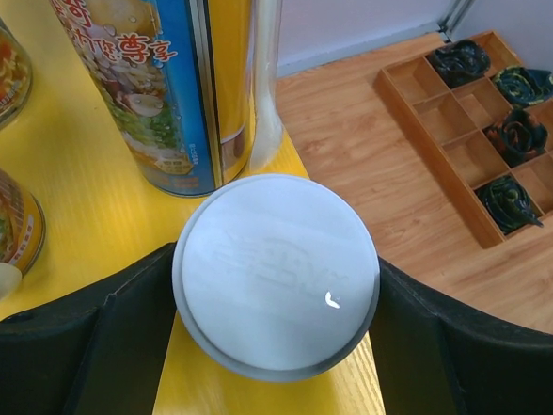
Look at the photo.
Which sits in front relative to the camera, the spot at (362, 362) or the spot at (259, 233)? Answer: The spot at (259, 233).
Which sits in front relative to the camera, the spot at (165, 391) or the spot at (344, 355)? Answer: The spot at (344, 355).
Which sits in front relative to the camera, the spot at (382, 39) or the spot at (281, 320)? Answer: The spot at (281, 320).
